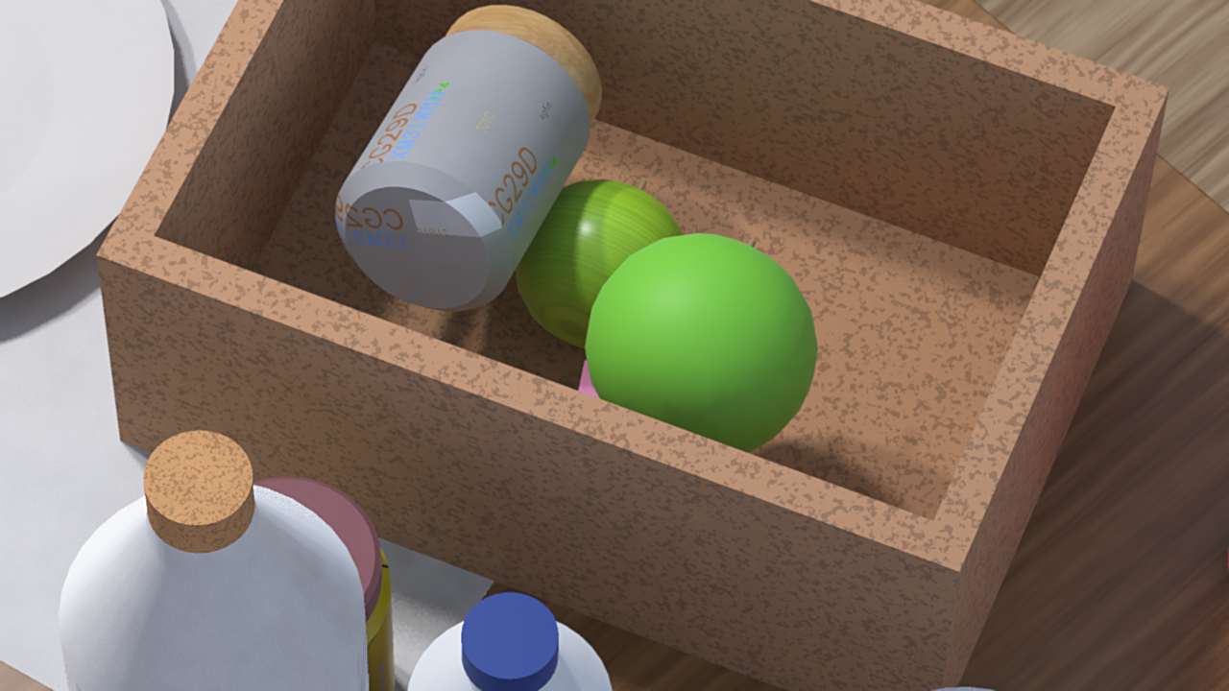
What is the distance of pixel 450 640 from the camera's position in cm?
161.7

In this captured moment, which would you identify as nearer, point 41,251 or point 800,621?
point 800,621

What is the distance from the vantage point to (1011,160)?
1.769m

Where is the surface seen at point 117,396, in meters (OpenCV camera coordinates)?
(-0.169, 0.017, 1.757)

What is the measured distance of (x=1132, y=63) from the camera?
111.80 inches

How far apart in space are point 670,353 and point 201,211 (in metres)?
0.171

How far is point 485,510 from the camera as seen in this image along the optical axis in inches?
67.65

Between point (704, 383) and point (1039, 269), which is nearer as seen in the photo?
point (704, 383)

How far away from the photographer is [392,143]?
172.1cm

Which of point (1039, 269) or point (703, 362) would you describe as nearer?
point (703, 362)

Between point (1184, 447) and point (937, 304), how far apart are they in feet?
0.330

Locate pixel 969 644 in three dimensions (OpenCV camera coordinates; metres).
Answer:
(0.119, 0.100, 1.729)

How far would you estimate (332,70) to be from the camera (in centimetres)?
182.7

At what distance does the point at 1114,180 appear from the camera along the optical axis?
170.3cm

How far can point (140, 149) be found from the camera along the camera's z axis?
1.827 meters

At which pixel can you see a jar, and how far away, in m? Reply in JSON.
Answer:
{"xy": [469, 159], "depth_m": 1.713}

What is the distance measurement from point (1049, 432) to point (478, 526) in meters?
0.195

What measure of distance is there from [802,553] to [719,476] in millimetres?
39
